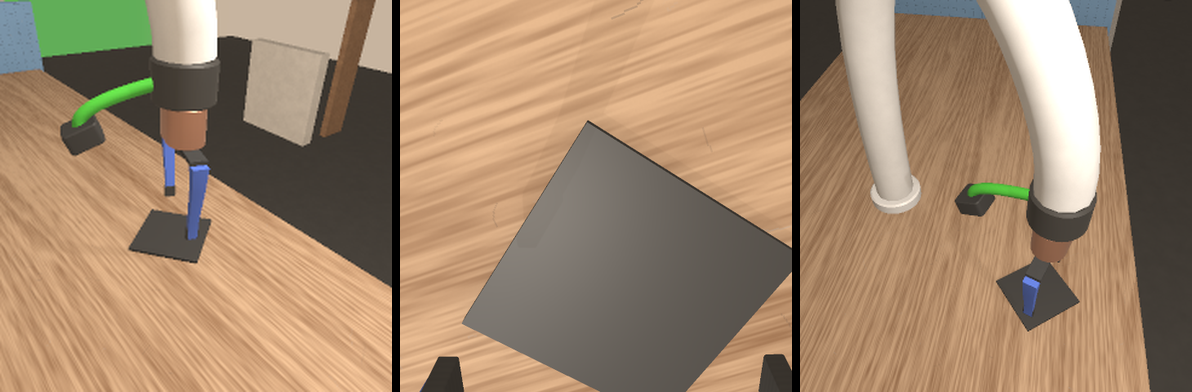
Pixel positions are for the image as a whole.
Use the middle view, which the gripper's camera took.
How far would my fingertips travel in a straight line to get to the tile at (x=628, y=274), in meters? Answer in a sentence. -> From the end effector fingertips to the tile at (x=628, y=274) it is 0.037 meters.
